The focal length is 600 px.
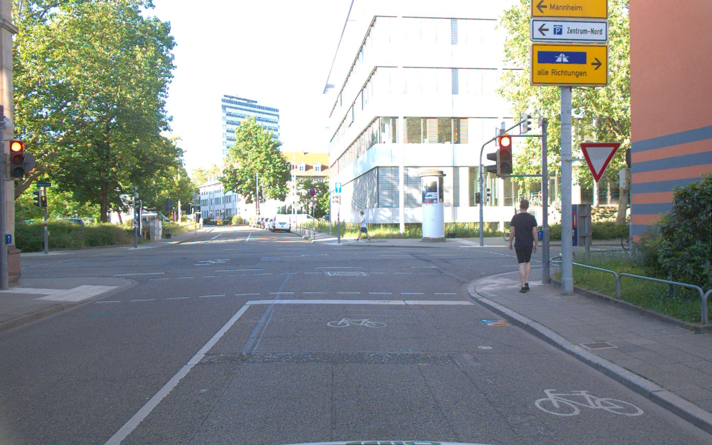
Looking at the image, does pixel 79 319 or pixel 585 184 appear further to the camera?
pixel 585 184

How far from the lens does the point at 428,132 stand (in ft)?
157

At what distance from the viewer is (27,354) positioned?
7.59 metres

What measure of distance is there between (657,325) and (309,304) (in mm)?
5688

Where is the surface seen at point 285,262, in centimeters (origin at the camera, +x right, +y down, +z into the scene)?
(-265, 144, 2087)

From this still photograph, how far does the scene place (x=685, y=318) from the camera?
8.17m

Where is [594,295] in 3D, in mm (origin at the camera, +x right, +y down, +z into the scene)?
(4188, 1316, 10781)

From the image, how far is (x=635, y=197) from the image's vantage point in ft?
56.5

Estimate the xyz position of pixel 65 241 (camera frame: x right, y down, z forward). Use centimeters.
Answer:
(-1651, 122, 3333)

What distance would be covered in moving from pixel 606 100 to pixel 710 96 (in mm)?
18009

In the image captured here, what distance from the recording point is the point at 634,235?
11.8 meters

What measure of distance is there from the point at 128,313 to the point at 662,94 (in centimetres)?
1409

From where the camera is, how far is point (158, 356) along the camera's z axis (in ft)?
23.1

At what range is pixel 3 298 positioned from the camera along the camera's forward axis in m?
12.3

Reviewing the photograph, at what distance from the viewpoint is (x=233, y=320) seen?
916 centimetres

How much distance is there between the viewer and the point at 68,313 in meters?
11.0

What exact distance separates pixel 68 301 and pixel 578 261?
10.6 m

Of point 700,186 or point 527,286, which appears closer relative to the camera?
point 700,186

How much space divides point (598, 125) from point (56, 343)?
128 ft

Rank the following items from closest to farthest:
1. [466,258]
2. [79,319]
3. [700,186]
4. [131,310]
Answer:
[700,186]
[79,319]
[131,310]
[466,258]

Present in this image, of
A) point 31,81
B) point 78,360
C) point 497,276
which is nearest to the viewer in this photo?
point 78,360

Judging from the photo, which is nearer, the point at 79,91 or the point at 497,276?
the point at 497,276

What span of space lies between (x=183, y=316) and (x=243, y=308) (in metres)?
1.02
